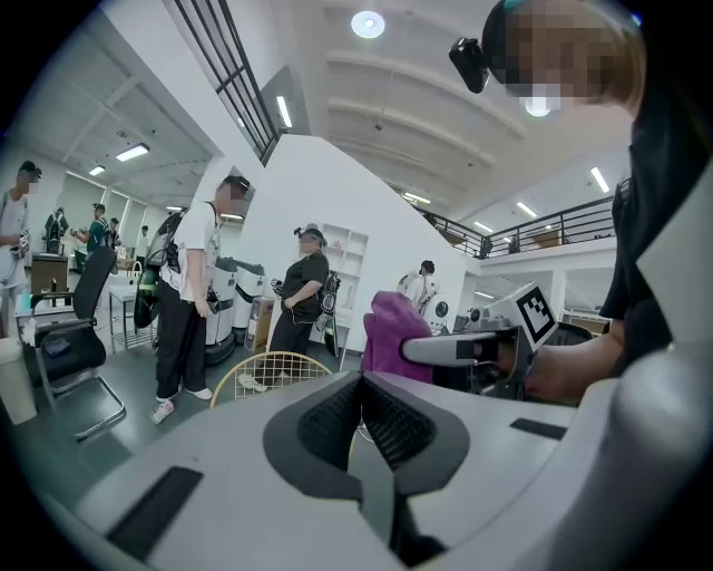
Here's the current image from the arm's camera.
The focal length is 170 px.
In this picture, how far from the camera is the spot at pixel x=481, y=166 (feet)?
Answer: 13.6 feet
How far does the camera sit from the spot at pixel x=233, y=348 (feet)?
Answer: 5.4 feet
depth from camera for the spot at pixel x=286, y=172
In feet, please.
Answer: 8.1 feet
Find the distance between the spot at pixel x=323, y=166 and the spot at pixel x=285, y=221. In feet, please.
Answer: 3.9 feet
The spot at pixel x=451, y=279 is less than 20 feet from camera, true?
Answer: yes
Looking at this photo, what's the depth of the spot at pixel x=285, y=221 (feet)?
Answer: 8.1 feet
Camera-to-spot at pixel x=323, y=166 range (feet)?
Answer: 8.4 feet
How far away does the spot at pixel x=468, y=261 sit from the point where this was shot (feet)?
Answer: 14.7 feet
